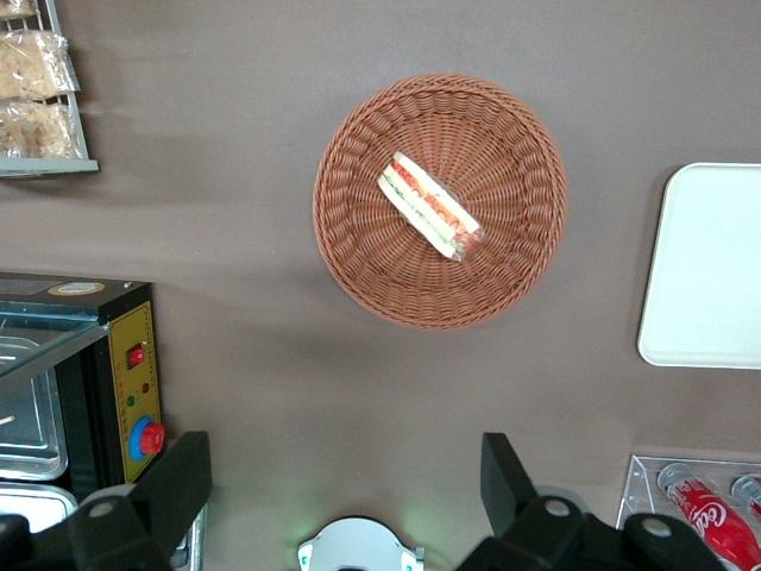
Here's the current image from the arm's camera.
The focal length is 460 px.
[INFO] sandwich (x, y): [431, 206]
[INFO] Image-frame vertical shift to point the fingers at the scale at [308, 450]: not in the image
